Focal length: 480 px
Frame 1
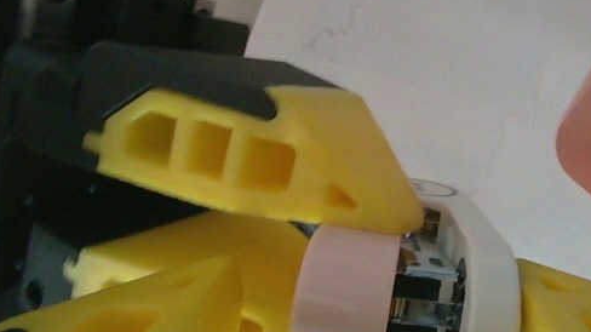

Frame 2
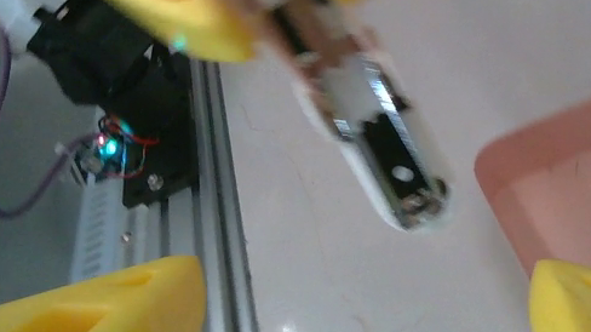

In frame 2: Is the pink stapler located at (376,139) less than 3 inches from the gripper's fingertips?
Yes
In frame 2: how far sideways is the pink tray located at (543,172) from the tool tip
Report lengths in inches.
To line the gripper up with the pink tray located at (543,172), it needs to move 4.6 inches to the right.
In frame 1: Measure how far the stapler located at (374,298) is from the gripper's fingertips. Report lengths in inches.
Measured from the fingertips, the stapler located at (374,298) is 0.7 inches away.
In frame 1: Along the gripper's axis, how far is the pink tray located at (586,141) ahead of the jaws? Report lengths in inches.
The along-axis distance from the fingertips to the pink tray located at (586,141) works out to 5.4 inches.
